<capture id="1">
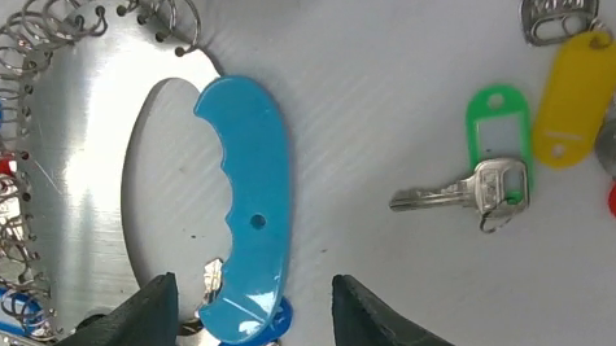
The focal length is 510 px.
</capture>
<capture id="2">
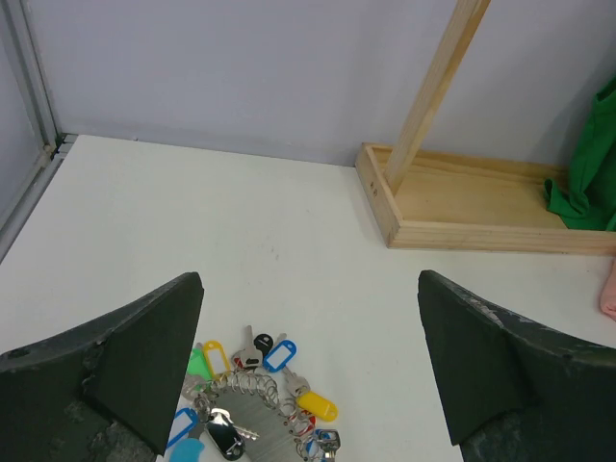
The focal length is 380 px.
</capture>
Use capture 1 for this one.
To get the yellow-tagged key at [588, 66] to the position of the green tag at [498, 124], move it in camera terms 2.5 cm left, 1.8 cm down and 1.5 cm forward.
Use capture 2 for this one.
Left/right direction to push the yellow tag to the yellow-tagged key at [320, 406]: right.
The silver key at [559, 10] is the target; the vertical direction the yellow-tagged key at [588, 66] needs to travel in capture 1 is up.
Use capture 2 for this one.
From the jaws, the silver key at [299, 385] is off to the left as seen in the photo.
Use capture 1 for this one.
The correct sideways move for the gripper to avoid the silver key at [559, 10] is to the left.
